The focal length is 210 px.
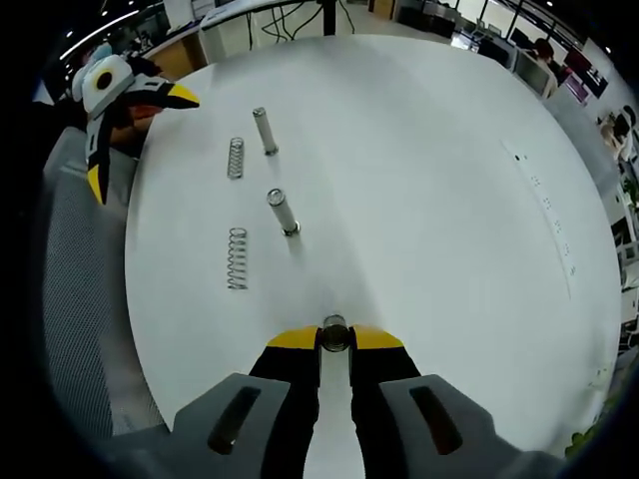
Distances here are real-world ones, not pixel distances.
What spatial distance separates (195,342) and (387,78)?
17.35 inches

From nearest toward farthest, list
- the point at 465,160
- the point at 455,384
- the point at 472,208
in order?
the point at 455,384
the point at 472,208
the point at 465,160

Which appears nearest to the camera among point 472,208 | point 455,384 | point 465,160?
point 455,384

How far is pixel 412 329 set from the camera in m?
0.15

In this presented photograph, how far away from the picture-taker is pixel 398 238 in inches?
6.90

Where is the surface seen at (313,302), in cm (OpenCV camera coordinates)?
(-1.1, 5.2, 15.8)

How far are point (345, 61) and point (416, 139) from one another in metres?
0.24

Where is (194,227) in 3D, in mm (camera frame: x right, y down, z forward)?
(-133, -8, 181)

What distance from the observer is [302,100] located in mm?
245

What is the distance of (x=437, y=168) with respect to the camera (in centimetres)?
20.3

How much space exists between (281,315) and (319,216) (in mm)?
90

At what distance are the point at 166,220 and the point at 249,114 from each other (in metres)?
0.17

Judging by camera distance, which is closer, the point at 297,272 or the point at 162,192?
the point at 297,272

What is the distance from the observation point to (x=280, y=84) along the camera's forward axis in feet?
0.87

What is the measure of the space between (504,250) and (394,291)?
141 millimetres

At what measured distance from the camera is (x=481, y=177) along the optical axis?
202 mm

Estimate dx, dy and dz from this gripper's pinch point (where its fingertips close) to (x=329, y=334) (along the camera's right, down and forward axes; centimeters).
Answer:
(-0.3, -0.4, -1.3)

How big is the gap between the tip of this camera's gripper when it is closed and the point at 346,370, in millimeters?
45

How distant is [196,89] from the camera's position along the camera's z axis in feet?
0.94

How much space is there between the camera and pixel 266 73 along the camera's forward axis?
28.4 centimetres

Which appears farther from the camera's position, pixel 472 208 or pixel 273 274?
pixel 472 208

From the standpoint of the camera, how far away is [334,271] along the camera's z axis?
0.544 feet

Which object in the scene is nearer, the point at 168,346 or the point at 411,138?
the point at 168,346

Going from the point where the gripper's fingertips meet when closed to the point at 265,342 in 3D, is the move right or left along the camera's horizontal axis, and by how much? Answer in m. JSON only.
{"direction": "left", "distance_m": 0.053}

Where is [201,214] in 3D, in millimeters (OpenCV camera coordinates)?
(-128, -22, 186)

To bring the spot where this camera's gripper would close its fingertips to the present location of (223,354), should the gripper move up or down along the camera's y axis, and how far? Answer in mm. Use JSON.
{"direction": "down", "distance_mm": 38}

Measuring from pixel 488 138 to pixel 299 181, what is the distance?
29.6cm
